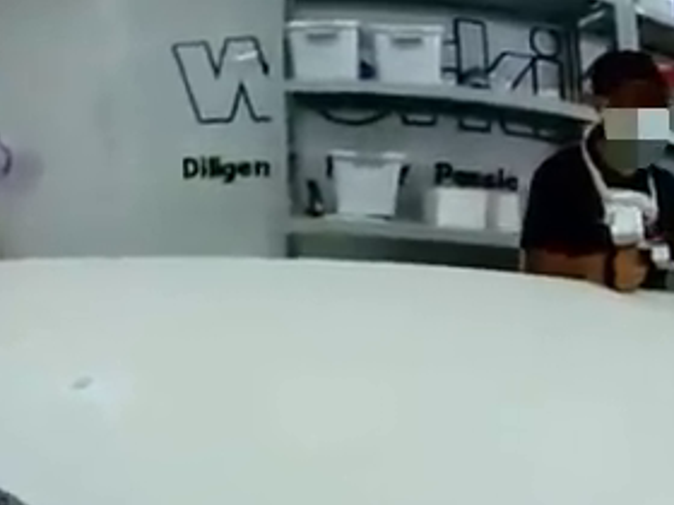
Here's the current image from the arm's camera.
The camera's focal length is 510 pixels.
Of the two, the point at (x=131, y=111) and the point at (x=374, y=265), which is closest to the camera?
The point at (x=374, y=265)
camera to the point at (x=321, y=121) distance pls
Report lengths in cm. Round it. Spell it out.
Two hundred fifty-two centimetres
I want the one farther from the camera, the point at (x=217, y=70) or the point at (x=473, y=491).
The point at (x=217, y=70)
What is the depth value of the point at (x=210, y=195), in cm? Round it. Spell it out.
Two hundred fifty-eight centimetres
